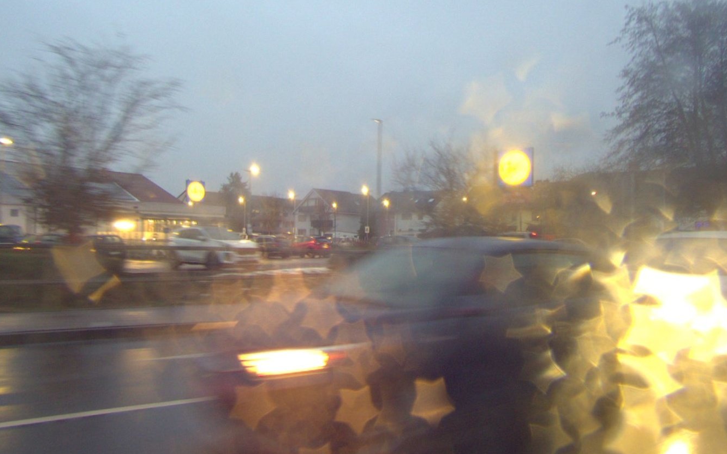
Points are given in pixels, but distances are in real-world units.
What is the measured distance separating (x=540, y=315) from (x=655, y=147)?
34427 mm

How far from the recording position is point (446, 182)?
2393 centimetres

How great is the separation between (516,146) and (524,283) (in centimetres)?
2602

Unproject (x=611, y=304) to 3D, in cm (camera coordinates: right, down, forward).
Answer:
(203, 62, 456)

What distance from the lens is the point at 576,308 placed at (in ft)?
14.0

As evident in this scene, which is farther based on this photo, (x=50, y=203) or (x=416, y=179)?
(x=416, y=179)

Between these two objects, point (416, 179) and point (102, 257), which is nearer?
point (102, 257)

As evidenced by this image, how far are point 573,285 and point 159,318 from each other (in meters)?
6.50

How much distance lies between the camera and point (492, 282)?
4.45 m

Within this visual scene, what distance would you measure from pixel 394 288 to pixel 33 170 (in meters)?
13.8

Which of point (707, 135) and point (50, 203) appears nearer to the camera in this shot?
point (50, 203)

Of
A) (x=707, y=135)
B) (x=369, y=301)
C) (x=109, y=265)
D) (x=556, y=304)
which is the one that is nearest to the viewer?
(x=369, y=301)

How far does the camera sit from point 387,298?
3602 mm

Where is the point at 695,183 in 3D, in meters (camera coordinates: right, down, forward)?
(20.29, -2.53, 34.46)

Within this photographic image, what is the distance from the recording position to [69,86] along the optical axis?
14118 millimetres

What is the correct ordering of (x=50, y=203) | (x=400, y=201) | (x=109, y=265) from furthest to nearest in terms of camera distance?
1. (x=400, y=201)
2. (x=109, y=265)
3. (x=50, y=203)

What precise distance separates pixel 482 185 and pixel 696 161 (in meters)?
18.1

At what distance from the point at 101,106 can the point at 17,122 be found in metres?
2.26

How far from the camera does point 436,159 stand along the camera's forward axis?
76.7 ft

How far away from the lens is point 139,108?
16466mm

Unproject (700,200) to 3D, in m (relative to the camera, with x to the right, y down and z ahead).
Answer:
(21.07, -1.59, 35.32)

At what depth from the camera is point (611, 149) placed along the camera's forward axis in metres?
36.4

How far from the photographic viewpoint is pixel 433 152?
82.6 feet
